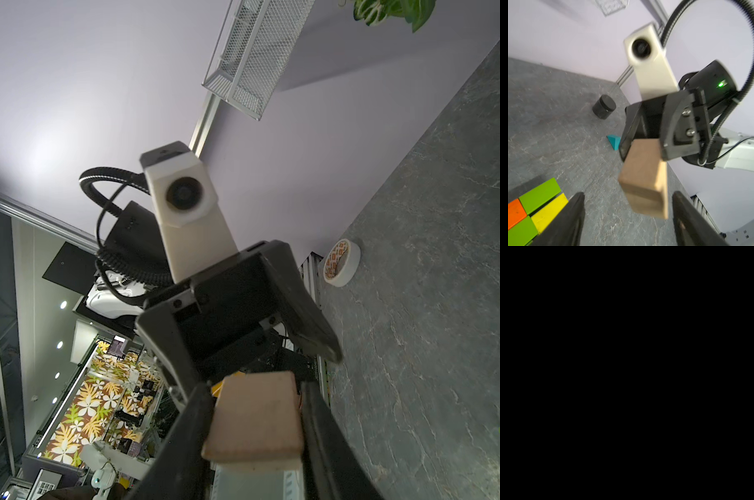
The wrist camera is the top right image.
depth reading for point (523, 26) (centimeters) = 37
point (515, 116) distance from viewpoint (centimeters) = 30
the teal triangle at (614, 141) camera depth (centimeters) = 47
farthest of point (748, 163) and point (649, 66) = point (748, 163)
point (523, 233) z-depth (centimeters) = 19
